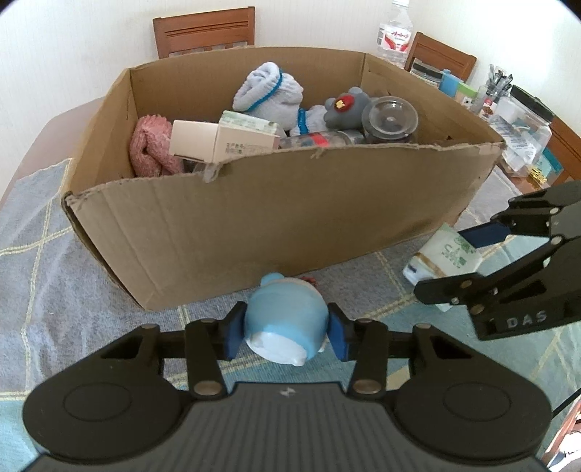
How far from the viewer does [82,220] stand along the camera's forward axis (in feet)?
0.28

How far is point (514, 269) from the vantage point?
0.10 m

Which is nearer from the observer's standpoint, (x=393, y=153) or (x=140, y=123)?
(x=393, y=153)

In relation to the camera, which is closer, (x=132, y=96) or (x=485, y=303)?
(x=485, y=303)

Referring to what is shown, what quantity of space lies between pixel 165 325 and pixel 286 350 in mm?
86

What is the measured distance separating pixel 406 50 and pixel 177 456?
58.5cm

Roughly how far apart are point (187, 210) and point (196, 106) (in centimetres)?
21.0

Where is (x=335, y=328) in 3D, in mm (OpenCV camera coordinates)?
(21, 37, 115)

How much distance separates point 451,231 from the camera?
0.18 m

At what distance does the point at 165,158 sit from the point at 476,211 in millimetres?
320

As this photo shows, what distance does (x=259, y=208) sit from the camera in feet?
0.38

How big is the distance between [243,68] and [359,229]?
8.43 inches

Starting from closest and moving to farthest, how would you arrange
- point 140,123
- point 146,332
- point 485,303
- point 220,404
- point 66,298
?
point 220,404 < point 146,332 < point 485,303 < point 66,298 < point 140,123

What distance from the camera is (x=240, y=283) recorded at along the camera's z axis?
0.16m

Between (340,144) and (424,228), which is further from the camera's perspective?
(340,144)

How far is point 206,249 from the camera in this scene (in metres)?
0.12

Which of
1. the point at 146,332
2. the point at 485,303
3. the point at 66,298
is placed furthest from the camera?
the point at 66,298

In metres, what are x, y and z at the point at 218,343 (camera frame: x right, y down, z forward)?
(-0.025, 0.037, 0.093)

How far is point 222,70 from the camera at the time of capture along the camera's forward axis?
23.3cm

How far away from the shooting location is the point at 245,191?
10.4 cm

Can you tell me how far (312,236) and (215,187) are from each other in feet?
0.22

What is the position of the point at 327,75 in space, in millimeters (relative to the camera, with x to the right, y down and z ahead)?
(48, -203, 278)

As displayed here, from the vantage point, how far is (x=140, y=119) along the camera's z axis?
210 millimetres
